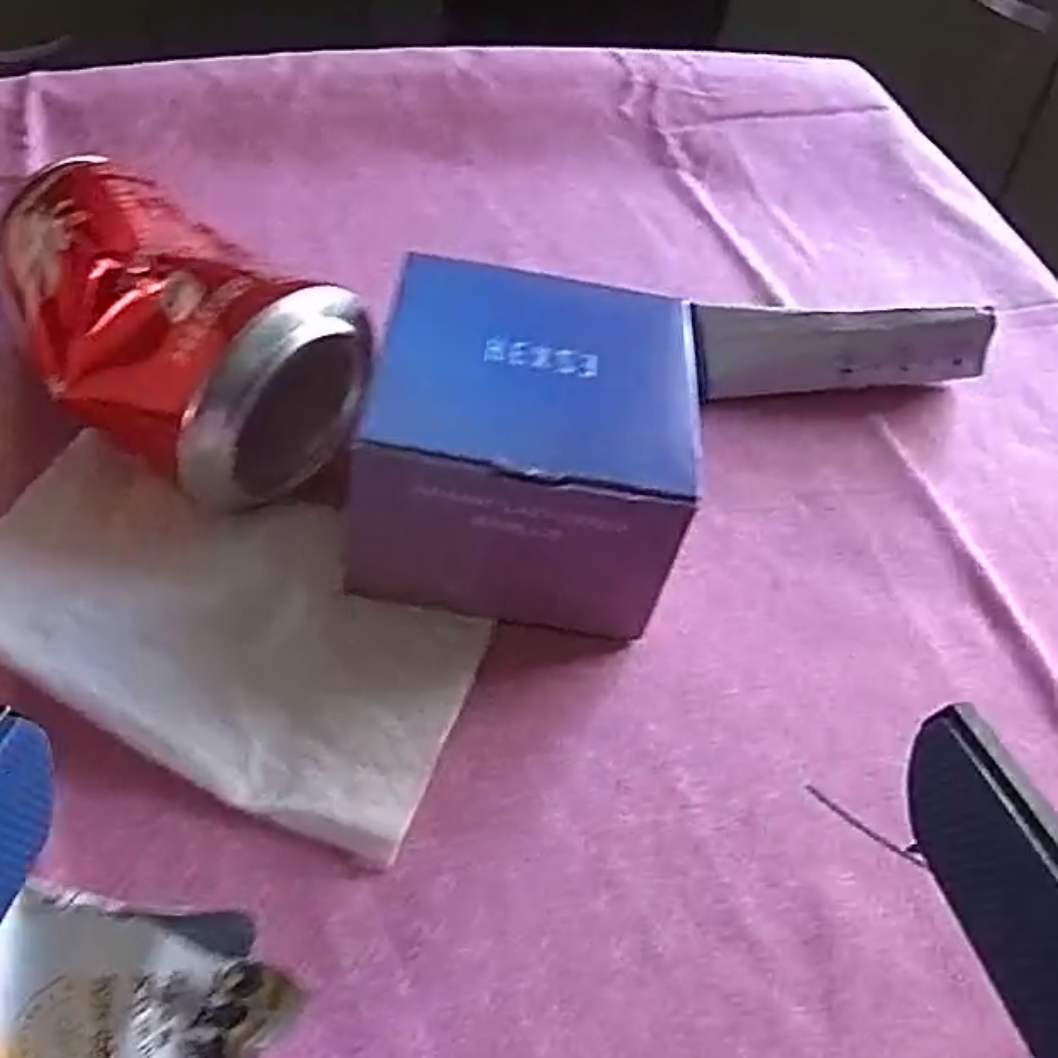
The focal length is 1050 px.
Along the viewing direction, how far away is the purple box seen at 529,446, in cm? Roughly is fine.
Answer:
Somewhere near 23 centimeters.
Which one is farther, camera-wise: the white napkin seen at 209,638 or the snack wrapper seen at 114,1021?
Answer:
The white napkin is further away.
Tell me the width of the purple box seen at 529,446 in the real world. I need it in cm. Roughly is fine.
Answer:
Around 7 centimeters across.
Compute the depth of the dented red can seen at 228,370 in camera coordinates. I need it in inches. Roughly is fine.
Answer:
Roughly 9 inches.
